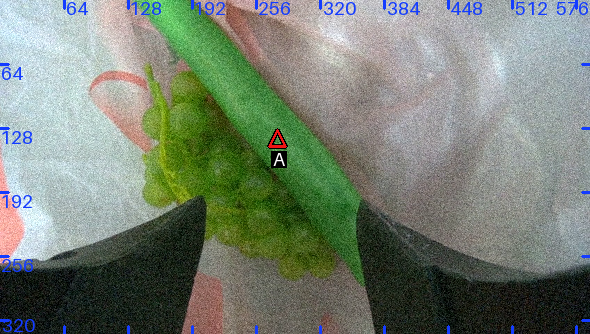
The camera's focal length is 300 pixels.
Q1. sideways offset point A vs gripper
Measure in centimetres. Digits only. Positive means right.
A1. -0.2

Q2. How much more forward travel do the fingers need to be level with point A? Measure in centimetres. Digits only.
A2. 2.2

